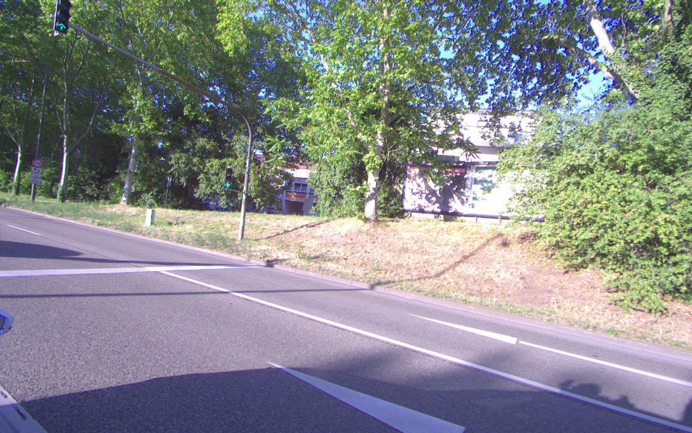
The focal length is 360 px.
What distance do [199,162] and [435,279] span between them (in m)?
22.0

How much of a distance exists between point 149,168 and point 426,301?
30.6m

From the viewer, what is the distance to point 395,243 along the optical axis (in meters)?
14.2

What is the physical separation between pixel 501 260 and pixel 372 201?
19.2 ft

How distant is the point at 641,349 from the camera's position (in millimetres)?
6531

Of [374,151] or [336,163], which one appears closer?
[374,151]

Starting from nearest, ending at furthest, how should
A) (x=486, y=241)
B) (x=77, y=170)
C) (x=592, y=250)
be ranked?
(x=592, y=250), (x=486, y=241), (x=77, y=170)

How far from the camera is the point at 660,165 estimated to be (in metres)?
9.30

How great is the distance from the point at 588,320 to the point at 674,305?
9.85 ft

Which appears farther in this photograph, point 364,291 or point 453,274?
point 453,274

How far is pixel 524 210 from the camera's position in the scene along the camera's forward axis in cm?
1204

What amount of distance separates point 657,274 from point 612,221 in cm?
155

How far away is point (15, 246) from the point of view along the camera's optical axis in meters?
9.05

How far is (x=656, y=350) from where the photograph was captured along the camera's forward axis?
6.41 meters

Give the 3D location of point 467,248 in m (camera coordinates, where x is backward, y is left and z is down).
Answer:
(-13.22, -4.47, 0.79)

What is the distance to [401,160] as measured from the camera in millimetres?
21923

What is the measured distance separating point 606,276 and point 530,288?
184 centimetres

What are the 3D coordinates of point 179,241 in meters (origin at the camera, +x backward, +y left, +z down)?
(-14.21, 6.72, 0.59)

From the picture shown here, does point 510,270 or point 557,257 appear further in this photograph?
point 510,270

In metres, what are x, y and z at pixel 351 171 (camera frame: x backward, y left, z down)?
(-21.10, -0.23, -3.11)

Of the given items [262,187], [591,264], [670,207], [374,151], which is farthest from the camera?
[262,187]

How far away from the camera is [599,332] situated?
698 centimetres

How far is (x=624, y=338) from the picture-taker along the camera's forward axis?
22.3ft
